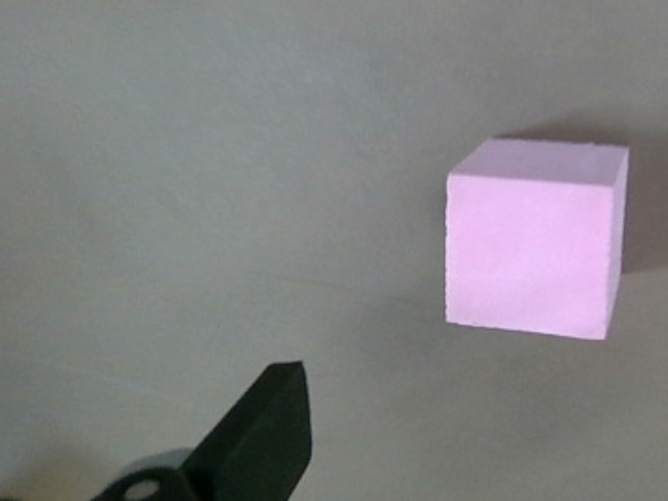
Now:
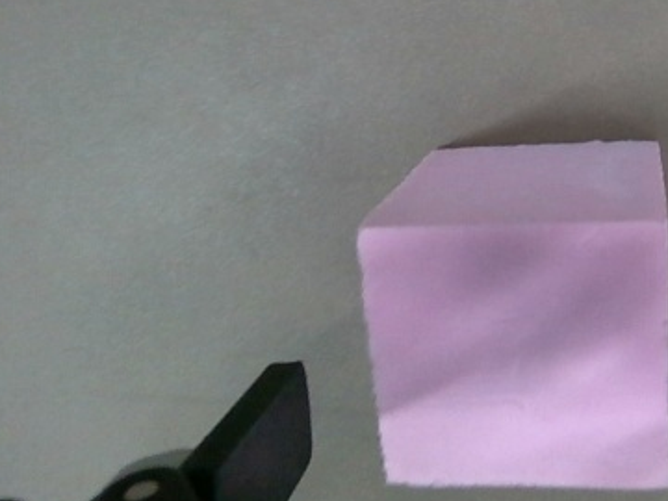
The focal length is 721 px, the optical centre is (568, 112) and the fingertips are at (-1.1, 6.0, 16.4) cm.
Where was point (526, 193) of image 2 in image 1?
[541, 167]
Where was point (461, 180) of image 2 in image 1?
[505, 156]
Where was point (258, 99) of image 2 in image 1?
[385, 96]
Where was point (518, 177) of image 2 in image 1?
[539, 158]
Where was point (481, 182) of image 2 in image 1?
[517, 158]
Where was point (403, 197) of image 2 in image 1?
[472, 161]
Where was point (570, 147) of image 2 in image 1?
[573, 145]
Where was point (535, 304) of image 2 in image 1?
[538, 225]
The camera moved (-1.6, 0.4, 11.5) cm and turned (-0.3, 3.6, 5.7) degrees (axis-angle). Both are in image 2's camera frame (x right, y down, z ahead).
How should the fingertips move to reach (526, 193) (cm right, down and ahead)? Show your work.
Match in image 1: (541, 167)
Lens distortion: small
Corrected for the turn = (541, 167) rotated by (0.3, -3.6, -5.7) degrees = (501, 168)
Shift in x = 501 - 526 = -25 px
Pixels from centre = 501 - 568 = -67 px
Depth = (focal length * move right - pixels from centre * move ahead) / shift = (721 * (-1.6) - (-67) * 11.5) / (-25) = (-1153.6 - (-770.5)) / (-25) = -383.1 / (-25) = 15.3 cm
Right of the camera = (x - centre x) * depth / focal length = (526 - 568) * 15.3 / 721 = -0.9 cm
Down from the camera = (y - centre y) * depth / focal length = (193 - 112) * 15.3 / 721 = 1.7 cm
From the fingertips = (right, down, depth) - fingertips = (-0.9, 1.7, 15.3) - (-1.1, 6.0, 16.4) = (0.2, -4.3, -1.1) cm
Between the fingers? no
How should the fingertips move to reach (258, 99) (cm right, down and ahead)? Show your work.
Match in image 1: (385, 96)
Lens distortion: small
Corrected for the turn = (385, 96) rotated by (0.3, -3.6, -5.7) degrees = (335, 113)
Shift in x = 335 - 258 = 77 px
Pixels from centre = 335 - 568 = -233 px
Depth = (focal length * move right - pixels from centre * move ahead) / shift = (721 * (-1.6) - (-233) * 11.5) / 77 = (-1153.6 - (-2679.5)) / 77 = 1525.9 / 77 = 19.8 cm
Right of the camera = (x - centre x) * depth / focal length = (258 - 568) * 19.8 / 721 = -8.5 cm
Down from the camera = (y - centre y) * depth / focal length = (99 - 112) * 19.8 / 721 = -0.4 cm
From the fingertips = (right, down, depth) - fingertips = (-8.5, -0.4, 19.8) - (-1.1, 6.0, 16.4) = (-7.4, -6.4, 3.4) cm
Between the fingers? no
